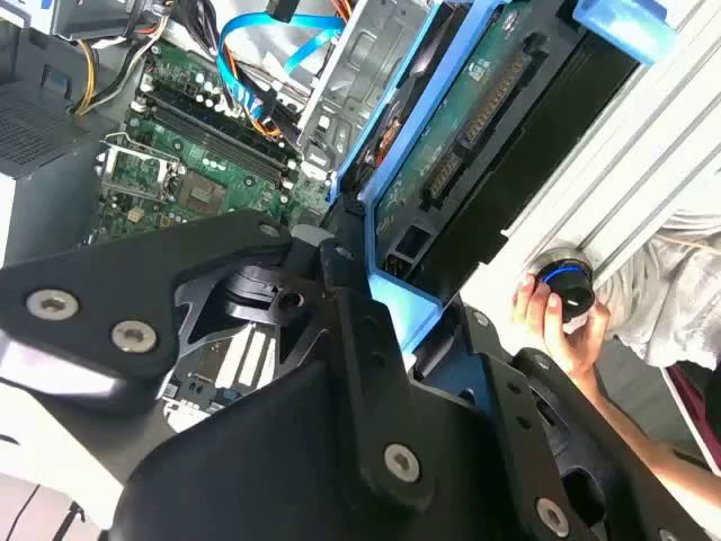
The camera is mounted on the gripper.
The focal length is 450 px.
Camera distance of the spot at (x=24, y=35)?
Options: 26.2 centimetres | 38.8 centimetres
38.8 centimetres

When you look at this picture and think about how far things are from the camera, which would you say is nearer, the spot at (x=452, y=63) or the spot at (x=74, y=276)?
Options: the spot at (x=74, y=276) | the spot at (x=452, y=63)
the spot at (x=74, y=276)

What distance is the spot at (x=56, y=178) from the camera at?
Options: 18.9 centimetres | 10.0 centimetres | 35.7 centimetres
35.7 centimetres

